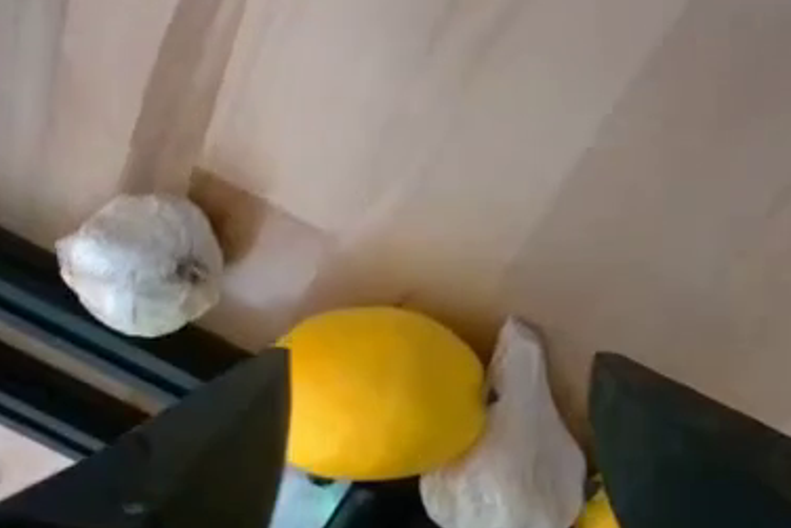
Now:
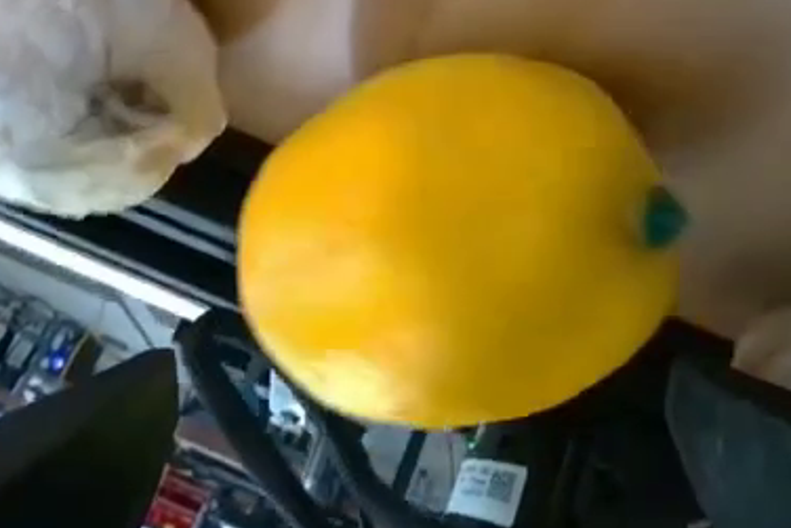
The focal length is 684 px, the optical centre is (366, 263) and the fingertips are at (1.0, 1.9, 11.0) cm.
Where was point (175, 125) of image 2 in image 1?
[203, 289]
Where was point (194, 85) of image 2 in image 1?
[215, 276]
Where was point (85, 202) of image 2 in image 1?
[148, 322]
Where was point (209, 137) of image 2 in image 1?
[209, 305]
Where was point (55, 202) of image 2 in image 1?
[136, 318]
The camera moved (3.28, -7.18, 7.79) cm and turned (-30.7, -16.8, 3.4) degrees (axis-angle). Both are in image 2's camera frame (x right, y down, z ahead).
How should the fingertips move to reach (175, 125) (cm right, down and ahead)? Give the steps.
Same point in image 1: (203, 289)
Lens distortion: small
Without the rotation = (203, 289) rotated by (30.7, 16.8, -3.4) degrees = (394, -101)
Parallax in y = -101 - 125 = -226 px
Pixels from centre = -101 - 263 = -364 px
Depth = (focal length * move down - pixels from centre * move ahead) / parallax = (684 * (-7.18) - (-364) * 7.79) / (-226) = (-4911.12 - (-2835.56)) / (-226) = -2075.56 / (-226) = 9.2 cm
Right of the camera = (x - centre x) * depth / focal length = (175 - 366) * 9.2 / 684 = -2.6 cm
Down from the camera = (y - centre y) * depth / focal length = (125 - 263) * 9.2 / 684 = -1.9 cm
From the fingertips = (right, down, depth) - fingertips = (-2.6, -1.9, 9.2) - (1.0, 1.9, 11.0) = (-3.6, -3.8, -1.8) cm
Between the fingers? no
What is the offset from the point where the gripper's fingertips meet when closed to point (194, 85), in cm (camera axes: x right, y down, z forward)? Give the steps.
Same point in image 1: (215, 276)
Lens distortion: small
Without the rotation = (215, 276) rotated by (30.7, 16.8, -3.4) degrees = (405, -120)
Parallax in x = 405 - 194 = 211 px
Pixels from centre = 405 - 366 = 39 px
Depth = (focal length * move right - pixels from centre * move ahead) / parallax = (684 * 3.28 - 39 * 7.79) / 211 = (2243.52 - 303.81) / 211 = 1939.71 / 211 = 9.2 cm
Right of the camera = (x - centre x) * depth / focal length = (194 - 366) * 9.2 / 684 = -2.3 cm
Down from the camera = (y - centre y) * depth / focal length = (85 - 263) * 9.2 / 684 = -2.4 cm
From the fingertips = (right, down, depth) - fingertips = (-2.3, -2.4, 9.2) - (1.0, 1.9, 11.0) = (-3.3, -4.3, -1.8) cm
Between the fingers? no
